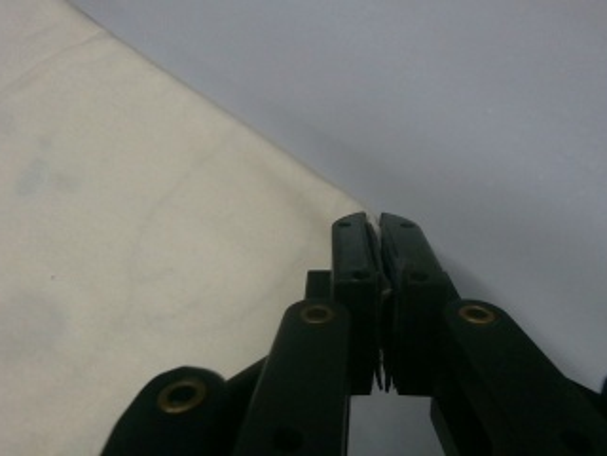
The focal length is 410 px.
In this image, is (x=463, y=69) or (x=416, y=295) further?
(x=463, y=69)

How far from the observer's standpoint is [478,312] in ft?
0.230

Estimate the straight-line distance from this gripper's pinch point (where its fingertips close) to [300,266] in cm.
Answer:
1.8

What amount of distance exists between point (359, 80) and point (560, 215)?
0.288 feet

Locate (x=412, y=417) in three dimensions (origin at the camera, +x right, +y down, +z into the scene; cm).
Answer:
(2.7, 4.7, 10.0)

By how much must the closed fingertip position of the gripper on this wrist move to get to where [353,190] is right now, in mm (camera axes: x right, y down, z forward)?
(0, -18, 22)

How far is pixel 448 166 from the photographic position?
139 mm

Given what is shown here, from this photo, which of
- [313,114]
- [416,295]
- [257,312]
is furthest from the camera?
[313,114]

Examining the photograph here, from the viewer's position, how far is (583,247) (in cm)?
12.0

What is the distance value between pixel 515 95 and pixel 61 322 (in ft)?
0.566

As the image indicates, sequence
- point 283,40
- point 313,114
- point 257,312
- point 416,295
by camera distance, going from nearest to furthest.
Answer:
point 416,295
point 257,312
point 313,114
point 283,40

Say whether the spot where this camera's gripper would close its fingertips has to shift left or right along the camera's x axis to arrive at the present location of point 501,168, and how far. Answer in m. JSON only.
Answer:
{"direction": "right", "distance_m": 0.051}

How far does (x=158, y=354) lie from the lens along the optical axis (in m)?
0.098

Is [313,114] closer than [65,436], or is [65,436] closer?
[65,436]

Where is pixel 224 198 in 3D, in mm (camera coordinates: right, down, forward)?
(-26, -10, 142)

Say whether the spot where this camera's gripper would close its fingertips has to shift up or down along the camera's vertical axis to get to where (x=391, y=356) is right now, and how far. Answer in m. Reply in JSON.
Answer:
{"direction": "down", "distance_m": 0.019}

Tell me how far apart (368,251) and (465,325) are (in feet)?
0.092

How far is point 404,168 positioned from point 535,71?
0.234 ft

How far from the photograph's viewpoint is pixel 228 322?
10.3 centimetres

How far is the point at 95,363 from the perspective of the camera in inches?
4.74

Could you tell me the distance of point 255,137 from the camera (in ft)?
0.500

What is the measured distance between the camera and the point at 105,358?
0.121m

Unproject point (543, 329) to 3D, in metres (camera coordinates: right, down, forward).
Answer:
(0.067, 0.028, 0.111)

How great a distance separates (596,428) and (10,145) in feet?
0.638

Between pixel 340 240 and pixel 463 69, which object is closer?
pixel 340 240

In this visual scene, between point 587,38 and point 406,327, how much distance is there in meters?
0.162

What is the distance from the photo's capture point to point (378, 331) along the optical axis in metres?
0.080
